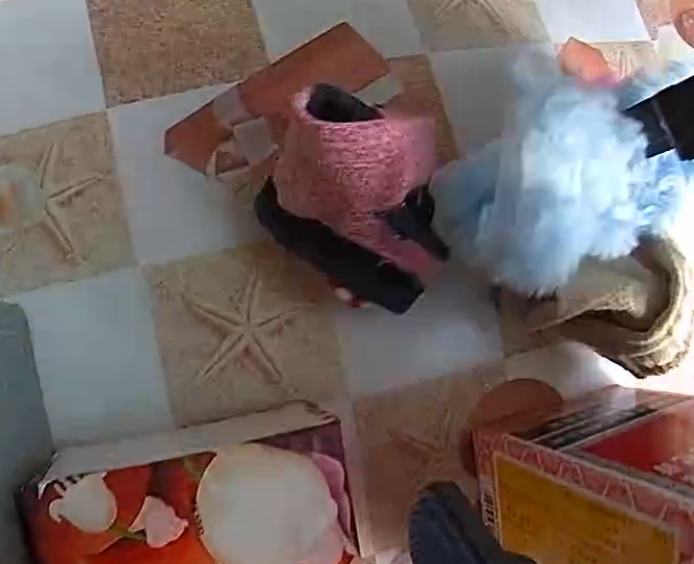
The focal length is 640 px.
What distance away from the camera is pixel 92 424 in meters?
0.215

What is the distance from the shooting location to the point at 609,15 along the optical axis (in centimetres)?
28.0

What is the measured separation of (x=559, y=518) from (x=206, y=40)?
212 millimetres

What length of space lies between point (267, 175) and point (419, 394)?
100 millimetres

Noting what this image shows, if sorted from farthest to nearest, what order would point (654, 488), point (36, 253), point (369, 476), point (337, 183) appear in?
1. point (369, 476)
2. point (36, 253)
3. point (337, 183)
4. point (654, 488)

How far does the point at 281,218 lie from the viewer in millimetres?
214

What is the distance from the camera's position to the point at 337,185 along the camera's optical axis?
194 millimetres

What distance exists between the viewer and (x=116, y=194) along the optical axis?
22.3cm

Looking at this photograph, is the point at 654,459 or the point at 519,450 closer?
the point at 654,459

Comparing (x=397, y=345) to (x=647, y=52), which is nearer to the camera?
(x=397, y=345)

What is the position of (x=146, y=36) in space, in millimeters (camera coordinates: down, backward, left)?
(-98, -231, 75)

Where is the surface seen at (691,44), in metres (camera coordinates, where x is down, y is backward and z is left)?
(-0.125, -0.292, -0.192)

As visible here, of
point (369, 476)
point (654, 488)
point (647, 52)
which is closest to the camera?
point (654, 488)

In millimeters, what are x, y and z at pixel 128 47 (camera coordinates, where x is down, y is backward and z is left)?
(-94, -229, 81)

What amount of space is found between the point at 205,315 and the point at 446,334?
92mm

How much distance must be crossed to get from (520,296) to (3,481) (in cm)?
20.0

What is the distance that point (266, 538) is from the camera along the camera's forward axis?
162mm

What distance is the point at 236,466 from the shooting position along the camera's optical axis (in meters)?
0.163

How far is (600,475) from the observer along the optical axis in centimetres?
15.9

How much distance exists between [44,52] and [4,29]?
2.2cm

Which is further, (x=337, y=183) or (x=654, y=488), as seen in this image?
(x=337, y=183)

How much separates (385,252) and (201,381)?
3.17 inches

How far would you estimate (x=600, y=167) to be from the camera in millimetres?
182
